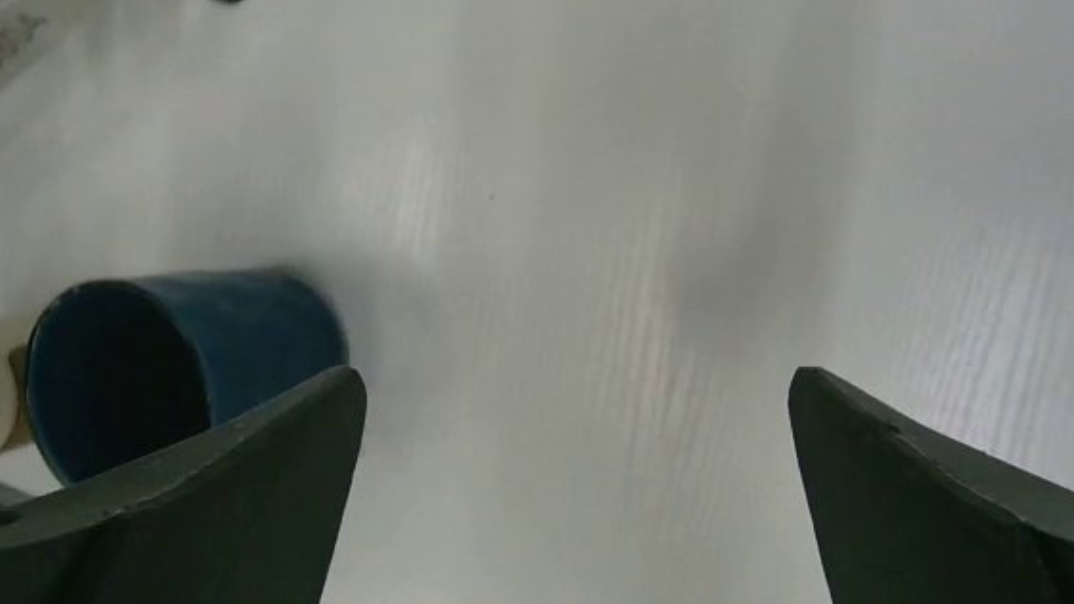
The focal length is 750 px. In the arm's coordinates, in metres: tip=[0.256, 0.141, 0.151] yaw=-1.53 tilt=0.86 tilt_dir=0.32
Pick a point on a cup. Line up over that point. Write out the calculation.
Cup: at (139, 361)
Where the gripper would land: (691, 314)
Error right in the picture ≈ -0.225 m
Error up in the picture ≈ -0.024 m
Picture right, in the arm's axes = (cos(yaw), sin(yaw)) = (cos(-1.53), sin(-1.53)) = (0.041, -0.999)
Picture up, in the arm's axes = (-sin(yaw), cos(yaw)) = (0.999, 0.041)
Move = error right × picture right + error up × picture up = -0.225 × (0.041, -0.999) + (-0.024) × (0.999, 0.041) = (-0.033, 0.224) m
Target = tip + move = (0.256, 0.141) + (-0.033, 0.224) = (0.223, 0.365) m
Distance to move = √((-0.033)² + 0.224²) = 0.226 m
Lined up before the move (within 0.02 m)? 0.226 ≥ 0.02, so no
